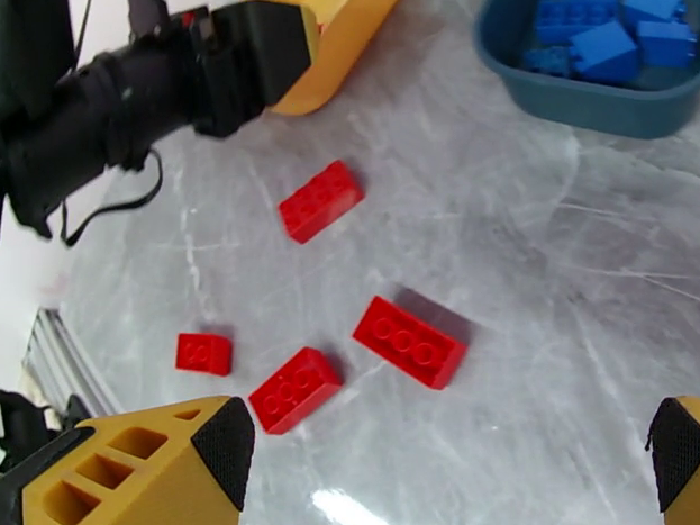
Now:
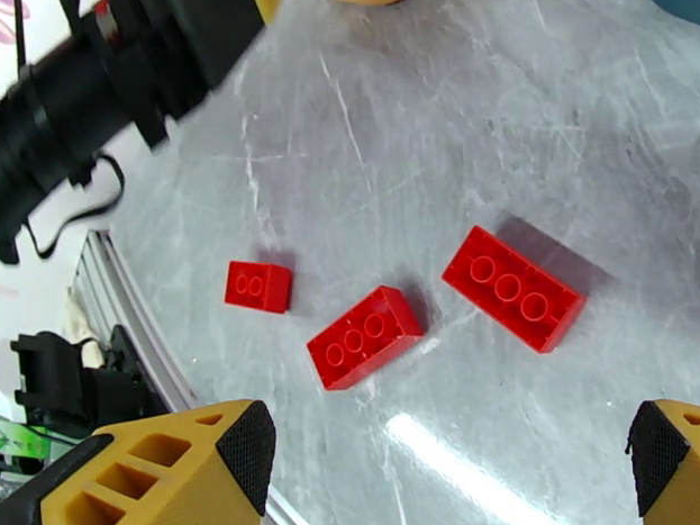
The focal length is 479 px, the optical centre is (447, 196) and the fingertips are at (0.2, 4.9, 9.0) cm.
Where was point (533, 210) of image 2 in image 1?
[422, 282]
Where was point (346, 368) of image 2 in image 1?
[281, 414]
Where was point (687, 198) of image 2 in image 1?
[544, 263]
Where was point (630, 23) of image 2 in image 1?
[499, 125]
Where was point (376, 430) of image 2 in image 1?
[310, 467]
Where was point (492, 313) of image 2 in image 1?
[392, 361]
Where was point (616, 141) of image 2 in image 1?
[485, 223]
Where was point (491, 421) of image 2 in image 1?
[402, 450]
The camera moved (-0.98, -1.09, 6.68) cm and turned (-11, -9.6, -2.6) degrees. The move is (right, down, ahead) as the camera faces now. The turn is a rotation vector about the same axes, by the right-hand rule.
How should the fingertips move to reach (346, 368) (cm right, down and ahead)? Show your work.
Match in image 1: (281, 414)
Lens distortion: too large to triangulate
Estimated depth ~ 25.0 cm
Right of the camera ~ -5.6 cm
Down from the camera ~ 9.6 cm
From the fingertips = (right, down, depth) - fingertips = (-5.6, 9.6, 25.0) - (0.2, 4.9, 9.0) = (-5.8, 4.7, 16.0) cm
Is that point where the fingertips would close? no
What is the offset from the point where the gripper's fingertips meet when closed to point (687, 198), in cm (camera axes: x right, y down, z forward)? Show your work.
Match in image 1: (544, 263)
Lens distortion: too large to triangulate
Estimated depth ~ 20.9 cm
Right of the camera ~ 11.6 cm
Down from the camera ~ 0.1 cm
From the fingertips = (right, down, depth) - fingertips = (11.6, 0.1, 20.9) - (0.2, 4.9, 9.0) = (11.4, -4.8, 11.9) cm
Is that point where the fingertips would close? no
